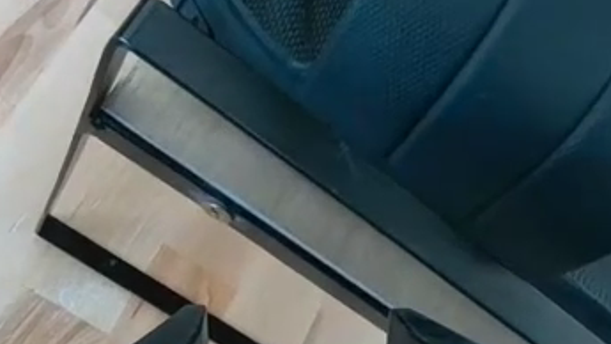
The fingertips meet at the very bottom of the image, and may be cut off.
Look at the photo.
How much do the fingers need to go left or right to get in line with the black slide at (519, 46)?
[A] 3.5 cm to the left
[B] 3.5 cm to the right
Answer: B
